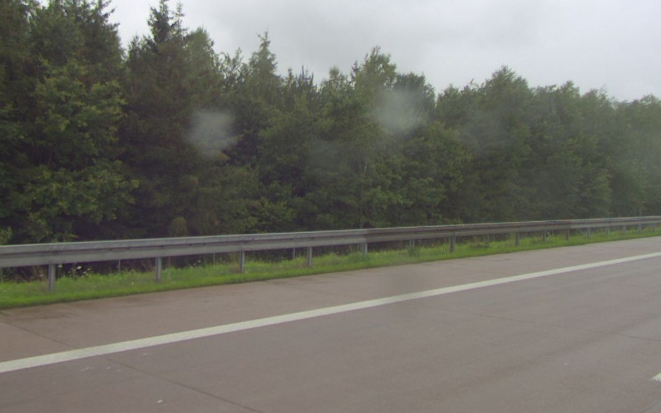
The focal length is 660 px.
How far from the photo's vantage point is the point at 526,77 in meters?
68.7

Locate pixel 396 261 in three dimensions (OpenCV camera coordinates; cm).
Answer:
(140, 117, 1531)

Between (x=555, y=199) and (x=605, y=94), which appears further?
(x=605, y=94)

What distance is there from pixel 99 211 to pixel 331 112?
19.6 meters

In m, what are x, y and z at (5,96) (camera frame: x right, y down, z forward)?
(-12.19, -3.99, 23.23)

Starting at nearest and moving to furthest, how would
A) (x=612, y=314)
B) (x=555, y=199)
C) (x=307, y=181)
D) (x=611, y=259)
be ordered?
(x=612, y=314) → (x=611, y=259) → (x=307, y=181) → (x=555, y=199)

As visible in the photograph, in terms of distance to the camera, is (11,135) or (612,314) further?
(11,135)

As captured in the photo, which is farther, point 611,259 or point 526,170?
point 526,170

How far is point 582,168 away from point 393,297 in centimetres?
5438

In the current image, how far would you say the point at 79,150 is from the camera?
79.9 ft

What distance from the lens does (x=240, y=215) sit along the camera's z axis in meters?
36.6

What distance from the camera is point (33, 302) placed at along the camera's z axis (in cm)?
846

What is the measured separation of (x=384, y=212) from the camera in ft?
133

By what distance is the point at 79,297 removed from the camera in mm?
9040

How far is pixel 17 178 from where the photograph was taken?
75.2ft

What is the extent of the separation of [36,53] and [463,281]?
826 inches

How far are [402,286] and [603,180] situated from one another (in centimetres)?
6000

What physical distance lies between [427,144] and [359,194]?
7.48 metres

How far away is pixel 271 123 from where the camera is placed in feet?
134

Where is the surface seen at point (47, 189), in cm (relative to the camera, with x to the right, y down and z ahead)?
(-1022, -57, 2277)

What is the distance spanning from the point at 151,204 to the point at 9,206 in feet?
22.2

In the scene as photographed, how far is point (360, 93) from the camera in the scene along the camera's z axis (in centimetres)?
4035

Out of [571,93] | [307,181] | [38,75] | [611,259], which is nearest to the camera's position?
[611,259]
